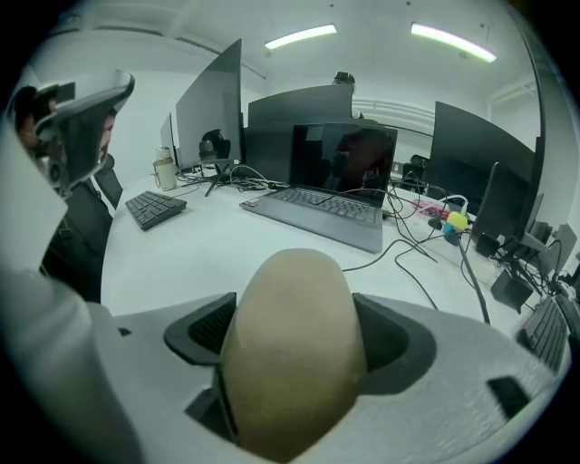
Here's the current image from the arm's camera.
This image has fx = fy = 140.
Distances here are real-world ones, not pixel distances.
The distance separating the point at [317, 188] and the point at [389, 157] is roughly 22.9 centimeters.
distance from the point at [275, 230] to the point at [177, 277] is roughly 17.3 centimeters
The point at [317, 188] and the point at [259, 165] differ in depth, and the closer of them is the point at [317, 188].
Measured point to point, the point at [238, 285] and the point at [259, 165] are 56.4 centimeters apart.
